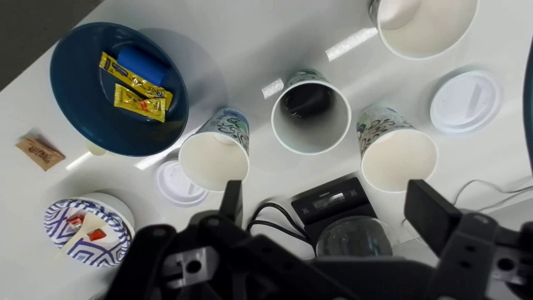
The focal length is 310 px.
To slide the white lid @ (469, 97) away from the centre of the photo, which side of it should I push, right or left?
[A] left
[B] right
A
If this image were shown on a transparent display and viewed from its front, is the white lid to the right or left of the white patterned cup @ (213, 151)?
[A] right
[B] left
A
